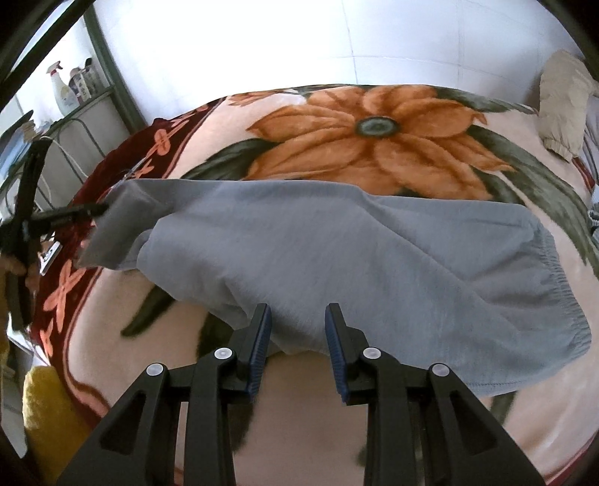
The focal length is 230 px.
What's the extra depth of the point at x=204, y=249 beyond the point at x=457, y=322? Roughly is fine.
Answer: approx. 0.08 meters
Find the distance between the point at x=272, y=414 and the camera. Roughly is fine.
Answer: approx. 0.14 meters
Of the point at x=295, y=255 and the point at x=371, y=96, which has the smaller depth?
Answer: the point at x=295, y=255
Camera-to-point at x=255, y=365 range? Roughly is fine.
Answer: approx. 0.08 meters
